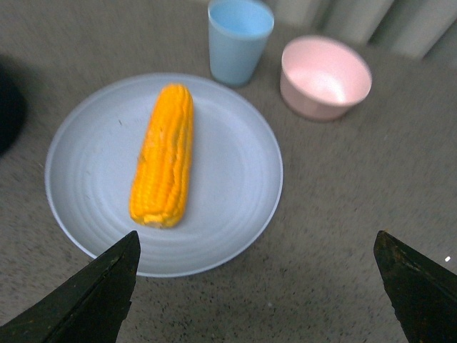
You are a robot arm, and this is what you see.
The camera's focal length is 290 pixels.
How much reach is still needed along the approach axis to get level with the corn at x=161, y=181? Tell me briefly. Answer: Roughly 12.9 cm.
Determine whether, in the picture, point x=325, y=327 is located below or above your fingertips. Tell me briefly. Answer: In the picture, point x=325, y=327 is below the fingertips.
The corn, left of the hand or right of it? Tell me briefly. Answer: Left.
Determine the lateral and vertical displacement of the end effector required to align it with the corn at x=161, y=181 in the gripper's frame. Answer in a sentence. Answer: Move the gripper 6.6 cm left and 5.6 cm down.
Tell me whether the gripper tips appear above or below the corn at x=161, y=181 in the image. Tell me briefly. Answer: The gripper tips appear below the corn at x=161, y=181 in the image.
